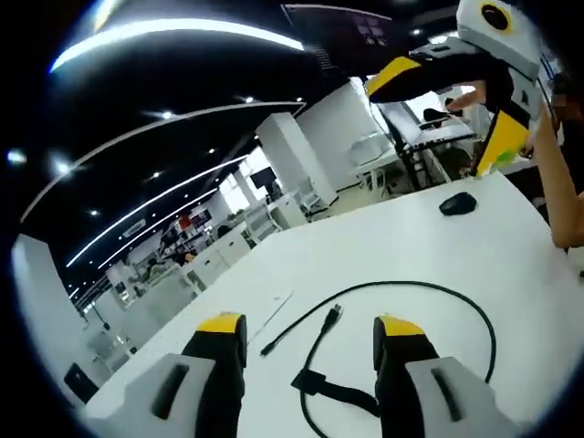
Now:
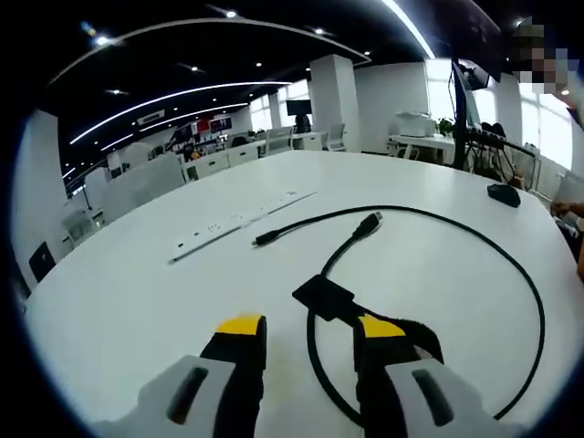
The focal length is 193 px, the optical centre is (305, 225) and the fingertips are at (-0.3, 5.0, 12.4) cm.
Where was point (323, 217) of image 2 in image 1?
[303, 318]
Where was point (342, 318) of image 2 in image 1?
[321, 392]
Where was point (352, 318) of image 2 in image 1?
[327, 391]
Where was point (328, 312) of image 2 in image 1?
[312, 389]
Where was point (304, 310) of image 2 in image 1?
[298, 393]
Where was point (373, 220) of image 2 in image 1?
[334, 313]
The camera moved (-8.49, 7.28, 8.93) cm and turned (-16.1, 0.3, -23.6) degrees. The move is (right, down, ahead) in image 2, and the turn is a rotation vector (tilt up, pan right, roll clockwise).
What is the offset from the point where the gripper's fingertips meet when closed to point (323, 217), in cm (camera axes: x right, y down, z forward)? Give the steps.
In image 1: (303, 318)
Lens distortion: too large to triangulate
Depth ≈ 27.6 cm
Right of the camera = (x - centre x) * depth / focal length = (323 - 305) * 27.6 / 193 = 2.6 cm
Down from the camera = (y - centre y) * depth / focal length = (217 - 225) * 27.6 / 193 = -1.1 cm
Offset = (right, down, depth) - fingertips = (2.6, -1.1, 27.6) - (-0.3, 5.0, 12.4) = (2.9, -6.1, 15.2) cm
Would closing now pinch that exact spot? no
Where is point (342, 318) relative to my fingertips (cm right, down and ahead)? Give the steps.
In image 1: (321, 392)
Lens distortion: too large to triangulate
Depth ≈ 13.3 cm
Right of the camera ≈ 2.8 cm
Down from the camera ≈ 7.1 cm
Offset = (right, down, depth) - fingertips = (2.8, 7.1, 13.3) - (-0.3, 5.0, 12.4) = (3.1, 2.1, 0.9) cm
Would closing now pinch that exact spot? no
